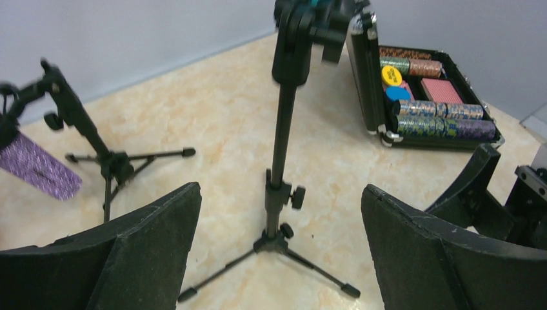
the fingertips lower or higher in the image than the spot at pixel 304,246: higher
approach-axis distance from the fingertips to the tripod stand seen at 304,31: 5.5 cm
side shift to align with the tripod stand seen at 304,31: right 1.3 cm
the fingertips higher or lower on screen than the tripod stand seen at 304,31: lower
